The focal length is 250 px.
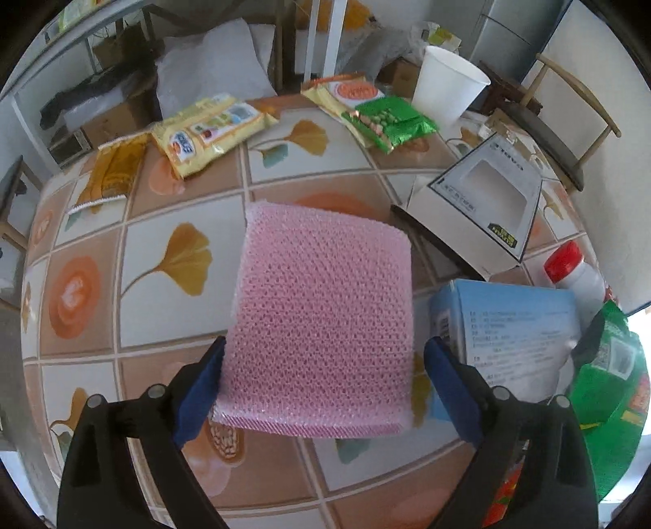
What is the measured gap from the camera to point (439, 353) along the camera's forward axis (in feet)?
0.31

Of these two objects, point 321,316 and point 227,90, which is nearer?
point 321,316

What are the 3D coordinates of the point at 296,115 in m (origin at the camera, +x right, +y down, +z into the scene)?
(-0.028, -0.149, 0.200)

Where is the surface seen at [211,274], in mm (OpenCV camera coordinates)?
(-65, 1, 131)

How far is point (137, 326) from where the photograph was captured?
0.11 m

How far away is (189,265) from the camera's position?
0.433ft

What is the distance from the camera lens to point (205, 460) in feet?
0.29

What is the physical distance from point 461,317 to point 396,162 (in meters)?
0.14

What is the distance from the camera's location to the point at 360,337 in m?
0.10

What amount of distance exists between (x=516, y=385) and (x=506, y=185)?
0.16 meters

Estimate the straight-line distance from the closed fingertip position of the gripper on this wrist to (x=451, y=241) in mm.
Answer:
91

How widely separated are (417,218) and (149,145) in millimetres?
244

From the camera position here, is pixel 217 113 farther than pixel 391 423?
Yes

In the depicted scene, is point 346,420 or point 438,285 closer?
point 346,420

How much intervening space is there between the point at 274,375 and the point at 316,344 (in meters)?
0.02

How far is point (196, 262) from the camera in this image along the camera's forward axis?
133 millimetres

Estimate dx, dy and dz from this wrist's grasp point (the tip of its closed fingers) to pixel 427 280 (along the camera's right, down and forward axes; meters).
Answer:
(0.063, -0.030, 0.014)

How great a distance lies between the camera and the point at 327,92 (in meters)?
0.19

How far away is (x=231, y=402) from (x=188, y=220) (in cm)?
11.7

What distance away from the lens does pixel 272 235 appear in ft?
0.35

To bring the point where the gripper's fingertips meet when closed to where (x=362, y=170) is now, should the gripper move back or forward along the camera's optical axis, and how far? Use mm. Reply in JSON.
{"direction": "forward", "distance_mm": 47}

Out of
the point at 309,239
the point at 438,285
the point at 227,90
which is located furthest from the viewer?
the point at 227,90

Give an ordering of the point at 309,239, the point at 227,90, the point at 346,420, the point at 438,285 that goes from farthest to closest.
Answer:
the point at 227,90
the point at 438,285
the point at 309,239
the point at 346,420

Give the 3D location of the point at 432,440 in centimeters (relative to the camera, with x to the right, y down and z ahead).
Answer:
(5.9, 9.2, 10.5)

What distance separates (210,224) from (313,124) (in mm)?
131

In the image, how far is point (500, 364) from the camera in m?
0.09

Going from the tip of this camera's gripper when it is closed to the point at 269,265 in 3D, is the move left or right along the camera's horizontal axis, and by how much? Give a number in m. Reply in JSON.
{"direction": "left", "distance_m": 0.023}
